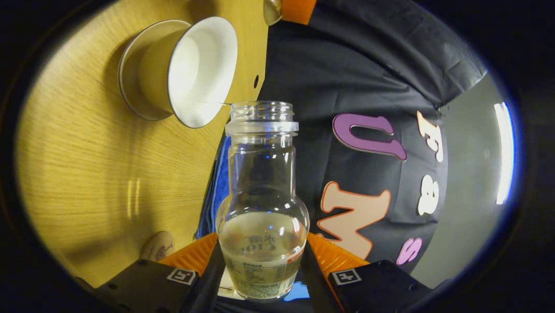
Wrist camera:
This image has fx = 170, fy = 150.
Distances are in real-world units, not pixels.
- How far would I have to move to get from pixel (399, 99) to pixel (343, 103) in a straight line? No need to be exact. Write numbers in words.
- Thirty-five centimetres
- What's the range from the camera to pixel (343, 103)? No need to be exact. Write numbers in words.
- Sixty-two centimetres
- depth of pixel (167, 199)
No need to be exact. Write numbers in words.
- Sixteen centimetres
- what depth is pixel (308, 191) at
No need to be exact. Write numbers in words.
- Fifty-five centimetres
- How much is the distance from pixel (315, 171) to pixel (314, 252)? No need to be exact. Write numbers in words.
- Forty-eight centimetres
